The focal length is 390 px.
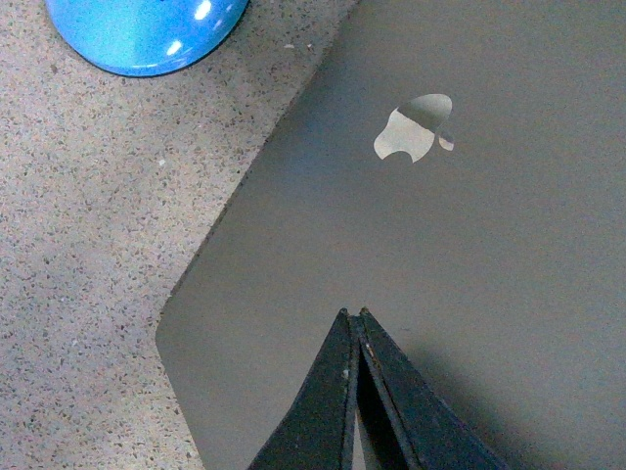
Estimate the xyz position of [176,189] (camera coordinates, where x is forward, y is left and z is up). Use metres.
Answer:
(0.241, 0.084, 0.032)

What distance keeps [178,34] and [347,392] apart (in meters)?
0.246

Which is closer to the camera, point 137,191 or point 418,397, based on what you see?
point 418,397

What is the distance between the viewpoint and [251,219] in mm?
228

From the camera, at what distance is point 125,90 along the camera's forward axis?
253 mm

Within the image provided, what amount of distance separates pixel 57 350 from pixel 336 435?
24.1 cm

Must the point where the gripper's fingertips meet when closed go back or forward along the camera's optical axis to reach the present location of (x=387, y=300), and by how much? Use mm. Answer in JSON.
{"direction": "forward", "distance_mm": 101}

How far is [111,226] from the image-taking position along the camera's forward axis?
0.242m

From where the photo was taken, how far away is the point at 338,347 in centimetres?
8.2

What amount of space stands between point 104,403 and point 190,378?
5.8 cm

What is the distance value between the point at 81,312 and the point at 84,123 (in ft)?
0.400

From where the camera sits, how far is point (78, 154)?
25.1 centimetres

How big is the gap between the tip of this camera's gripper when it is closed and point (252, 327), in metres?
0.128

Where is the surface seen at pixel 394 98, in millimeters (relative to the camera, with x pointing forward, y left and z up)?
(226, -48, 82)

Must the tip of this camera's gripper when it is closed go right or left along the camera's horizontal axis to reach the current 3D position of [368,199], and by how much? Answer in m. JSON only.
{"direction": "right", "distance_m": 0.022}

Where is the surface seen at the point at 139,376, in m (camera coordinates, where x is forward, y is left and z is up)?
(0.230, 0.103, -0.080)

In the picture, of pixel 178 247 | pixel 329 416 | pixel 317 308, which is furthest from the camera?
pixel 178 247

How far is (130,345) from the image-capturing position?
0.233 metres

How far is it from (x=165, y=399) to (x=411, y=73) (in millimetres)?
238

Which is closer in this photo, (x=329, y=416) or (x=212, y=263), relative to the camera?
(x=329, y=416)

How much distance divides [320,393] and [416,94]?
0.650 feet

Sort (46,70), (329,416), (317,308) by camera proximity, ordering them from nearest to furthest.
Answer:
(329,416)
(317,308)
(46,70)

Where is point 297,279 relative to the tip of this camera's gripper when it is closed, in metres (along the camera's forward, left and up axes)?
(0.117, 0.017, 0.000)

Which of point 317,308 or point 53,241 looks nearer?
point 317,308

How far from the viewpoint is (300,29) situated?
246 mm

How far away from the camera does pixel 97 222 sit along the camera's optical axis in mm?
244

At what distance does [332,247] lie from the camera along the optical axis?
0.713 ft
